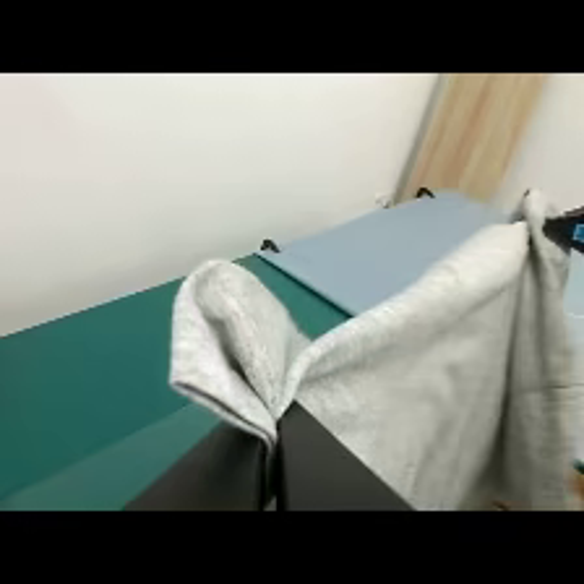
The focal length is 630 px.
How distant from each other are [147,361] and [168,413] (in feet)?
0.429

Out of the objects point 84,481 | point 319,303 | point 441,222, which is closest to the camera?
point 84,481

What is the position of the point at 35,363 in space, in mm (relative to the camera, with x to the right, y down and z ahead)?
(-389, 101, 1028)

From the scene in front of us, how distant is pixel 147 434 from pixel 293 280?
58.5 centimetres

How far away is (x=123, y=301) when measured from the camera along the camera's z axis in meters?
1.222

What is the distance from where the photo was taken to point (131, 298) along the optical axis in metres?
1.237

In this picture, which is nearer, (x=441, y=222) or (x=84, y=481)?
(x=84, y=481)

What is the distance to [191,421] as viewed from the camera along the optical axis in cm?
98.7

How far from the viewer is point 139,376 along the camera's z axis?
104.8 cm

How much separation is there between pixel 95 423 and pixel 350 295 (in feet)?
2.170

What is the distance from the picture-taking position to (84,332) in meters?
1.120

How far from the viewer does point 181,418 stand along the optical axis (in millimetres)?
989

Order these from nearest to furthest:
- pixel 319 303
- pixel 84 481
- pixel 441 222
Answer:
pixel 84 481
pixel 319 303
pixel 441 222

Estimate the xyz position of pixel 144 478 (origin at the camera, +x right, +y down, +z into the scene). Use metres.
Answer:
(-0.179, 0.248, 0.878)

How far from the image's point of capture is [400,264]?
157.4cm

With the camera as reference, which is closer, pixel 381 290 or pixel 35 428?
pixel 35 428

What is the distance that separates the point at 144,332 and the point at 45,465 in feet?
1.133

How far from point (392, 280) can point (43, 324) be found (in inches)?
31.39

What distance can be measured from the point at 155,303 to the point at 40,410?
35.5cm

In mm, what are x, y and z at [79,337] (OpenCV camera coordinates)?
(-339, 63, 1104)

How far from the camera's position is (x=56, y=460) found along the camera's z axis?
87.3 centimetres

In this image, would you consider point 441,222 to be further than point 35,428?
Yes

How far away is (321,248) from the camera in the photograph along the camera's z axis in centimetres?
156.5
